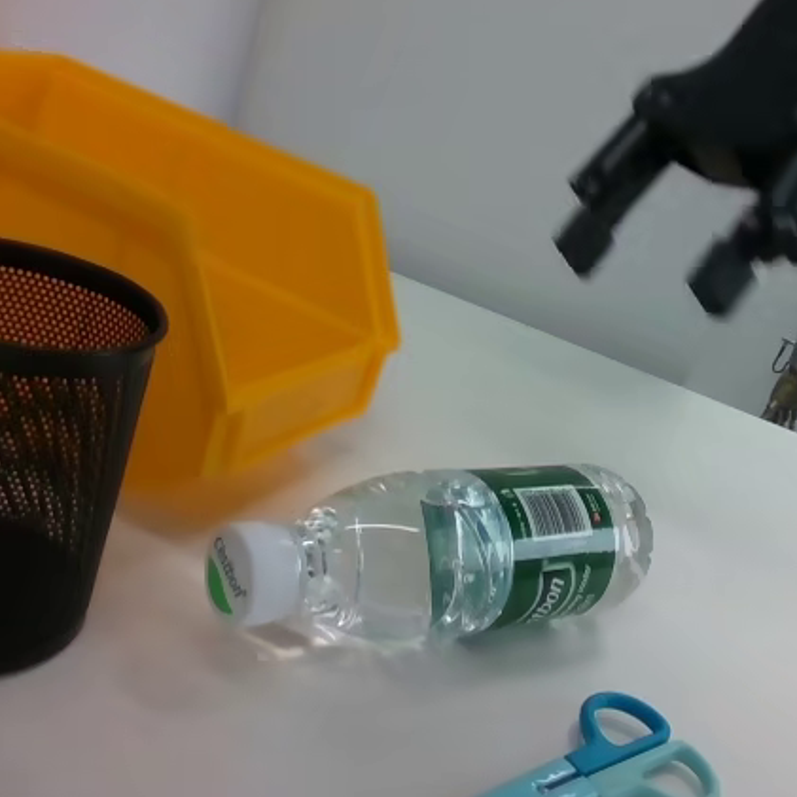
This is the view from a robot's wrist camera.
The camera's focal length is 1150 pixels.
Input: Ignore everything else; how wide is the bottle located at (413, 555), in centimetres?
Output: 5.7 centimetres
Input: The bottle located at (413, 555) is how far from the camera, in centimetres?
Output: I'd say 38.3 centimetres.
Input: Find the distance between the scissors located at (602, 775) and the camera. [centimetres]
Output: The scissors located at (602, 775) sits about 36.4 centimetres away.
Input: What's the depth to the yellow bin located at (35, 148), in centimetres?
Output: Approximately 40.6 centimetres.
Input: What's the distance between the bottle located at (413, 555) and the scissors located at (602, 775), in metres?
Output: Close to 0.091 metres.
